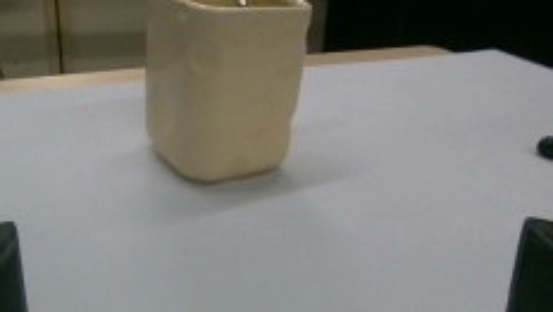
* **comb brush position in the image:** Comb brush not visible
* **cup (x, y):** [222, 84]
